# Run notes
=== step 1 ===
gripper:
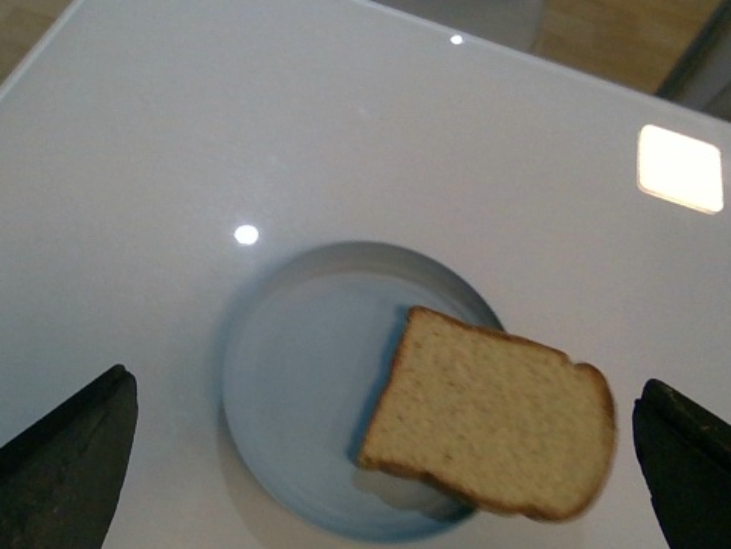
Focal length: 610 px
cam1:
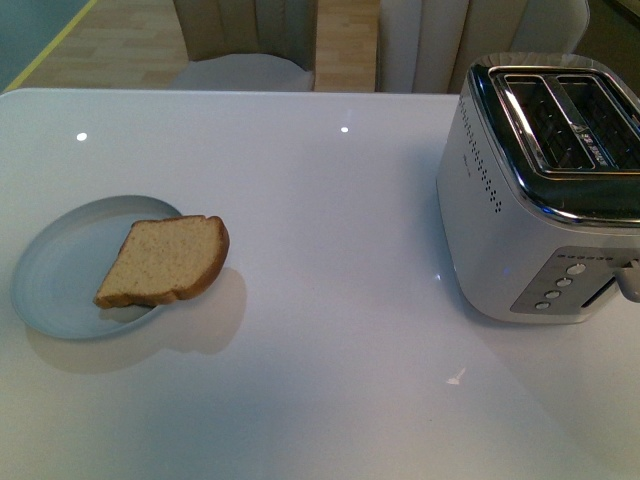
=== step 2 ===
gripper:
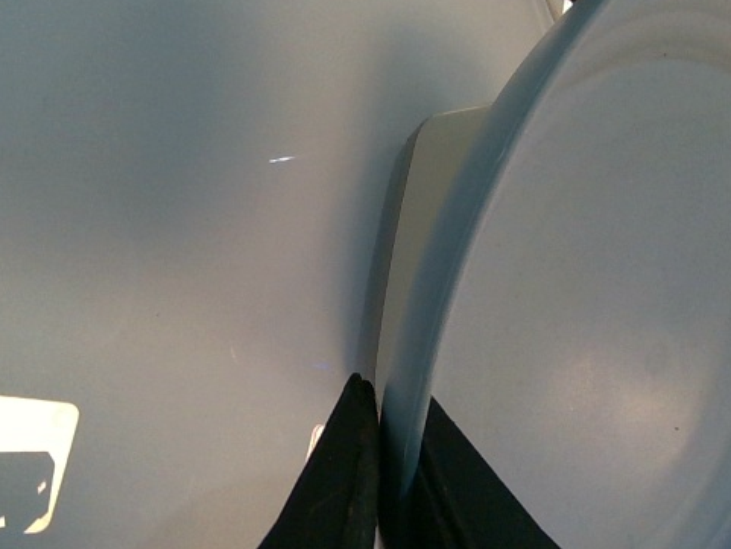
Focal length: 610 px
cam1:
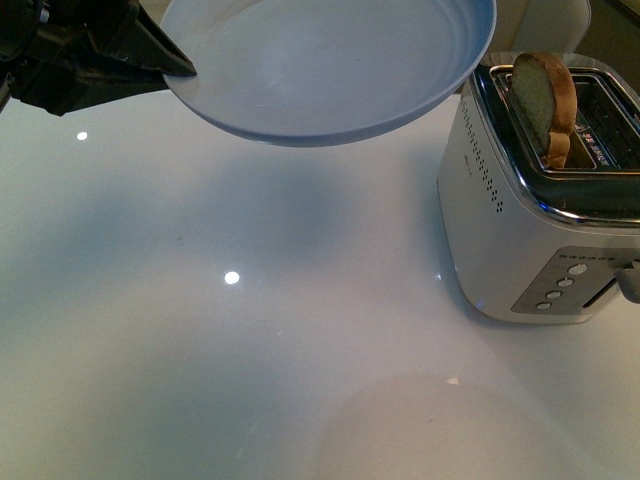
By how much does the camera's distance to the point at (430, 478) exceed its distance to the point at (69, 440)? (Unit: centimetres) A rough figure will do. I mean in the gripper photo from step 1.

30 centimeters

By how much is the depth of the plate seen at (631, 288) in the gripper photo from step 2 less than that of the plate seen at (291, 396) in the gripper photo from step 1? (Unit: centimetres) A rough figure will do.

25 centimeters

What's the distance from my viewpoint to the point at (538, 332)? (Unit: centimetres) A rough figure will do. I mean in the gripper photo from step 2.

13 centimeters

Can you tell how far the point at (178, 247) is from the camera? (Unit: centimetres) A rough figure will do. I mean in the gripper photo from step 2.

36 centimeters

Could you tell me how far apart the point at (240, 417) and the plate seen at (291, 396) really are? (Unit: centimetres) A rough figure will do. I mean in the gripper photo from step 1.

4 centimeters

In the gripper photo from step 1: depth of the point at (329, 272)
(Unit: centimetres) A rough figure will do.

45 centimeters

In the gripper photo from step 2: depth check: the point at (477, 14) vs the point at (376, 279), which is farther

the point at (477, 14)

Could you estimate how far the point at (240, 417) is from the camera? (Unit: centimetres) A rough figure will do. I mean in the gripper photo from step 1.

38 centimeters

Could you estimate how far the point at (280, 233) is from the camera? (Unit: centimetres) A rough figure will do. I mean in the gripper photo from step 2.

41 centimeters

